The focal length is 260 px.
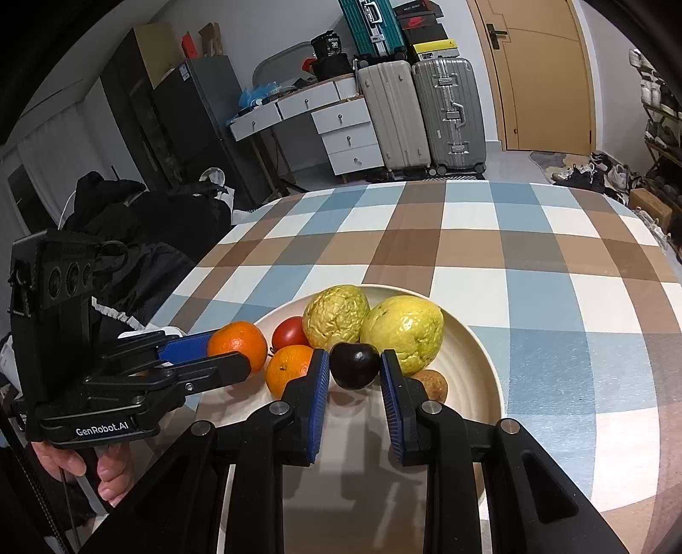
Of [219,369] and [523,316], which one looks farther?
[523,316]

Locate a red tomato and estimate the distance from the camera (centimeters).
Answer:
[290,333], 18.4 centimeters

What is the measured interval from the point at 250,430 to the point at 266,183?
230.5cm

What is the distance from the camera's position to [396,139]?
4.510ft

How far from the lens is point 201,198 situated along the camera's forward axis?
2.155 feet

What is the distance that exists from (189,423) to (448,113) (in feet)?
5.389

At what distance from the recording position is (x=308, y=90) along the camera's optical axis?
123.0 centimetres

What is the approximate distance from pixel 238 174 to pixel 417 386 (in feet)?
6.893

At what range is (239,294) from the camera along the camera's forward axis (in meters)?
0.295

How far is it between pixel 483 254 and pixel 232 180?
206.4 centimetres

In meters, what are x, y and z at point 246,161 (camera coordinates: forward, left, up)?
(1.767, 0.860, 1.068)

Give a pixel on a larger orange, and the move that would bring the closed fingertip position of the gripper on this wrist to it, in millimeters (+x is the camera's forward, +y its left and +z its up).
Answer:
(239, 343), offset (24, 74, 6)

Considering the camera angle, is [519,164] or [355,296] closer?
[355,296]

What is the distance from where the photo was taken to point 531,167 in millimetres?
1319

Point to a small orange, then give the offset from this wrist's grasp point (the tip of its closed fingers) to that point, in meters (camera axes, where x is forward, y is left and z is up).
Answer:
(290, 369), offset (0.021, 0.039, -0.008)

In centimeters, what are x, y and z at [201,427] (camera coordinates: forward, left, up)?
(6.5, 4.8, -4.2)

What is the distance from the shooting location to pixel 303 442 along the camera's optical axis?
0.068 m

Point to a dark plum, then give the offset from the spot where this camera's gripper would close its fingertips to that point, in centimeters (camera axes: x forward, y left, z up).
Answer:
(355, 365), offset (-0.9, 0.1, 0.4)

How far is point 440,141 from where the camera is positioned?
129.4 cm

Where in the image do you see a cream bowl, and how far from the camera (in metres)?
(490, 371), 0.123 metres

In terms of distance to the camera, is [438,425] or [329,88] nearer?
[438,425]

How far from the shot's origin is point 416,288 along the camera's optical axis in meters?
0.222
